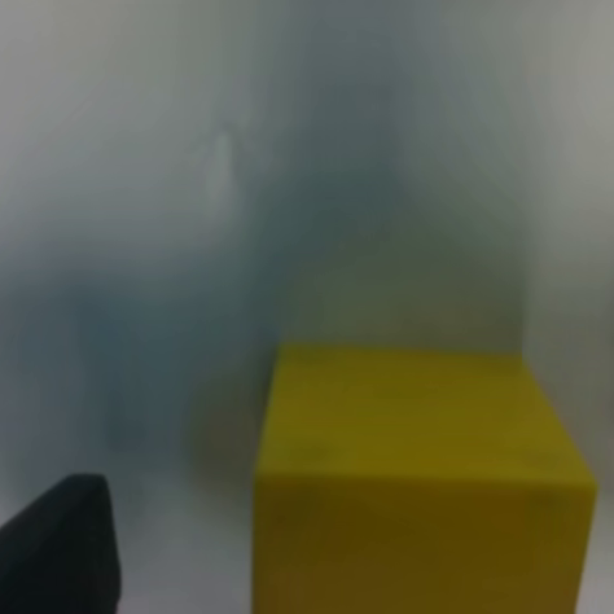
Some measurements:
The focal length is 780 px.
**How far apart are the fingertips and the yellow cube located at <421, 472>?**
0.026 m

